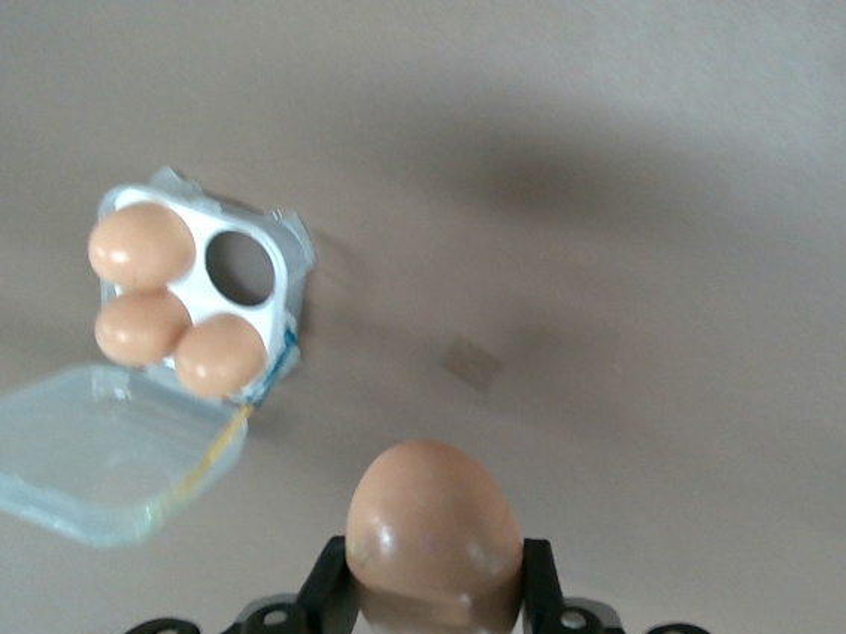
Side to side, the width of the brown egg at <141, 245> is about 0.05m.
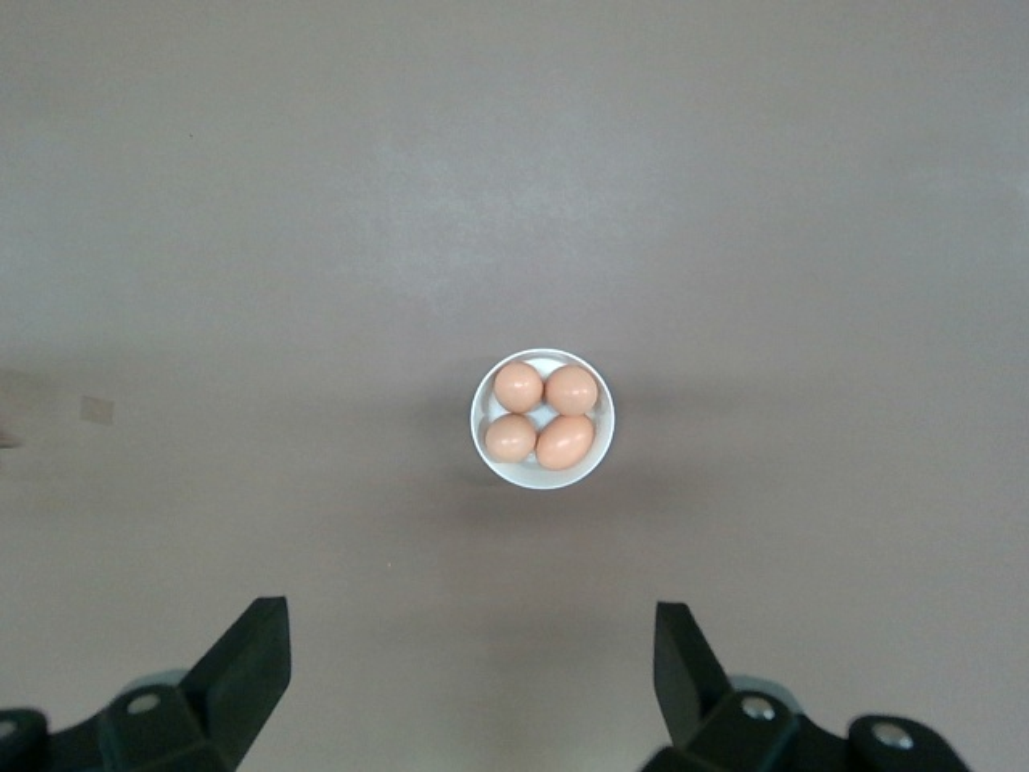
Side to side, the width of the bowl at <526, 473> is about 0.12m.
